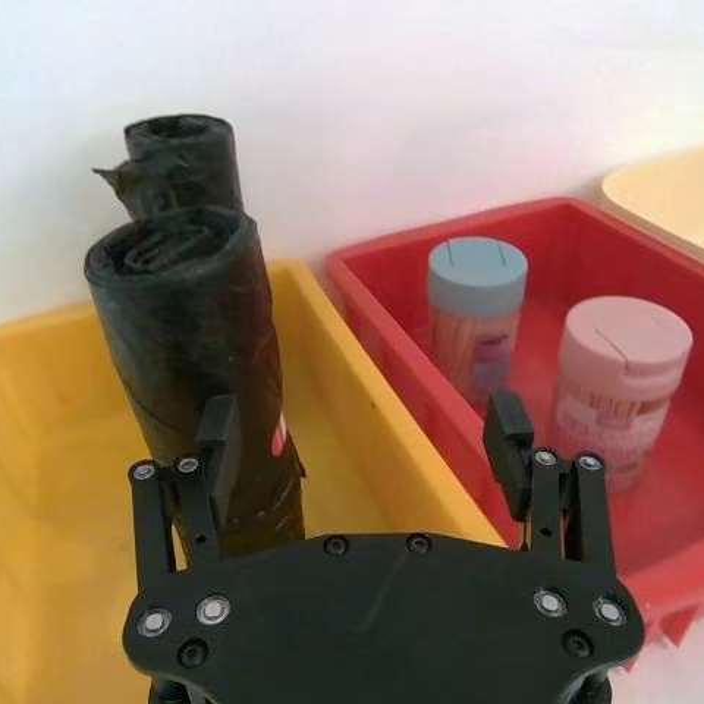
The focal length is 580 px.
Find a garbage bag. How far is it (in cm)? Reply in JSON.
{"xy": [178, 277], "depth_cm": 13.9}
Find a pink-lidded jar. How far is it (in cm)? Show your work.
Position in the image: (625, 345)
Edges: (559, 372), (667, 408)
Apparent size = √((667 − 559)² + (408 − 372)²) = 114 px
True size ≈ 4.7 cm
Depth = focal length × true size ÷ apparent size = 580 × 4.7 ÷ 114 = 23.9 cm
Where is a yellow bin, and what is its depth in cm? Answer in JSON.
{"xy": [21, 587], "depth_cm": 25.4}
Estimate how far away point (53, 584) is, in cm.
25.9
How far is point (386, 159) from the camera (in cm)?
33.0
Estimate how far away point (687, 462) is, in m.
0.295
